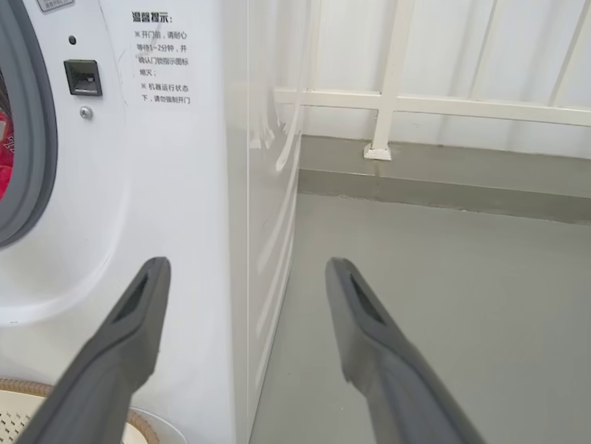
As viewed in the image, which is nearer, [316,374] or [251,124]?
[251,124]

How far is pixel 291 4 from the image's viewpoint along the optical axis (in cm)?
39.7

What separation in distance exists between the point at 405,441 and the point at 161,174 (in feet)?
0.696

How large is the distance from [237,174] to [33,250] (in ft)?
0.683

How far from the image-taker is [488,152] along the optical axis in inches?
50.00

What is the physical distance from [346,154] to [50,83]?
39.57 inches

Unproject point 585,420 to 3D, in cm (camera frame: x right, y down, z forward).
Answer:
(40.9, 28.1, 59.5)

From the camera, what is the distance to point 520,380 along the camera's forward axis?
0.648 metres

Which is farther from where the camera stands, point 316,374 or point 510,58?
point 510,58

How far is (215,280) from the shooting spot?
280mm

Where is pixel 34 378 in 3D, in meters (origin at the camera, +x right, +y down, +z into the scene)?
(-0.291, 0.176, 0.395)

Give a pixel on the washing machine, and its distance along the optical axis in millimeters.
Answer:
[195,254], 270 millimeters

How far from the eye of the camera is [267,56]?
31.1cm

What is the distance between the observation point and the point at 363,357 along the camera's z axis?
8.6cm

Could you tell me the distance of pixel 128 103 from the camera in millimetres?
218

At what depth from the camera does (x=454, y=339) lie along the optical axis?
28.02 inches

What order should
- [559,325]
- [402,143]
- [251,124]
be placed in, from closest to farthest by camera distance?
[251,124] < [559,325] < [402,143]

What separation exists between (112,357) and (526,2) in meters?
1.264
